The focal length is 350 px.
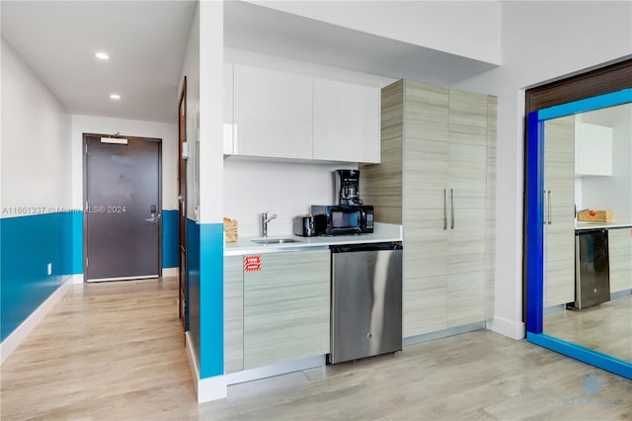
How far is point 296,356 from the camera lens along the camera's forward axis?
7.77ft

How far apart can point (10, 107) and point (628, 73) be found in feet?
15.0

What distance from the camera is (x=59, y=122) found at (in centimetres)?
441

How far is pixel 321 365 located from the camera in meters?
2.54

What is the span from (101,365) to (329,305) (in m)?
1.73

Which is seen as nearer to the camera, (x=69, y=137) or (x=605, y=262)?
(x=605, y=262)

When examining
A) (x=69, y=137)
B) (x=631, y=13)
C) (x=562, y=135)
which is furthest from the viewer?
(x=69, y=137)

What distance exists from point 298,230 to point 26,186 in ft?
8.11

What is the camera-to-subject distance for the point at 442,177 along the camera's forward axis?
9.73 ft

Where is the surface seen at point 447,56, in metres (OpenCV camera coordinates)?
(1.14, -1.33, 3.05)

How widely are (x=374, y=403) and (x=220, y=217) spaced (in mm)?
1426

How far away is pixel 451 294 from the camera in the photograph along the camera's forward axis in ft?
9.92

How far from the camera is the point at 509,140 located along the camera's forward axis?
311cm

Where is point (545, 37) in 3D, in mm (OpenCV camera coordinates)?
(1831, -1382, 2809)

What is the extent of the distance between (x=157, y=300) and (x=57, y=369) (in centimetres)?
169

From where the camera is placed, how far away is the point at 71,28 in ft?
8.39

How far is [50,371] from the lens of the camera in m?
2.48

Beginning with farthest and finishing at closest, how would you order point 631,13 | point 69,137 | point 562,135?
1. point 69,137
2. point 562,135
3. point 631,13

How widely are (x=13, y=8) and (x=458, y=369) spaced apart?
3.85 m

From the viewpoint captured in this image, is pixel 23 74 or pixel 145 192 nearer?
pixel 23 74

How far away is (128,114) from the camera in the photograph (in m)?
4.94

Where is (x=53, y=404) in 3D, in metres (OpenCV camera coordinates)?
(-1.54, 1.14, 2.07)

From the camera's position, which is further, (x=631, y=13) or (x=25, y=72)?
(x=25, y=72)
